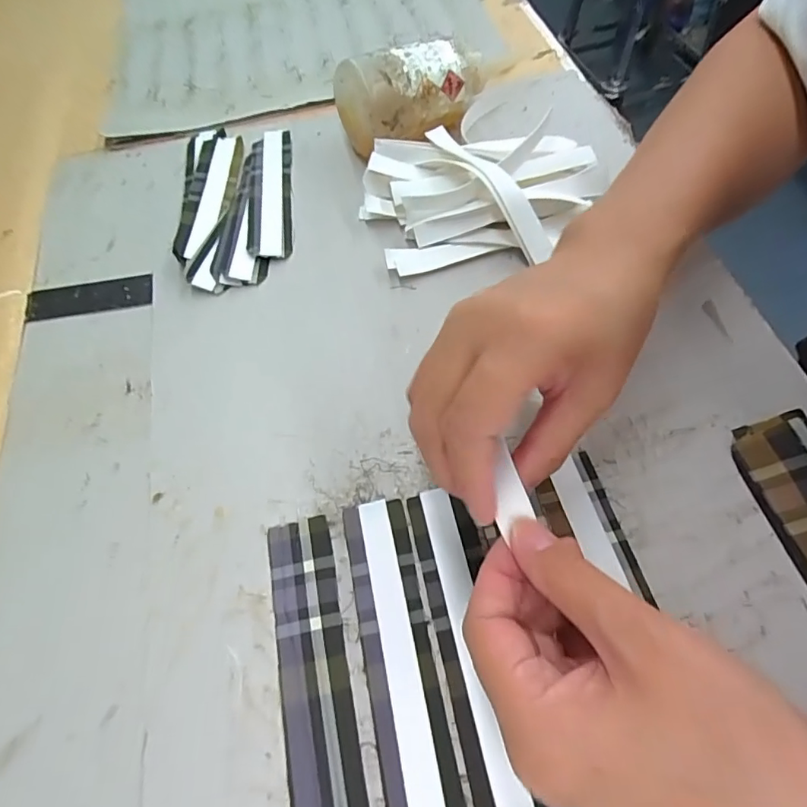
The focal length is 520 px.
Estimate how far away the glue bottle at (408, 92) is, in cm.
40.1
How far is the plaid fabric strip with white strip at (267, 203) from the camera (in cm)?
40.6
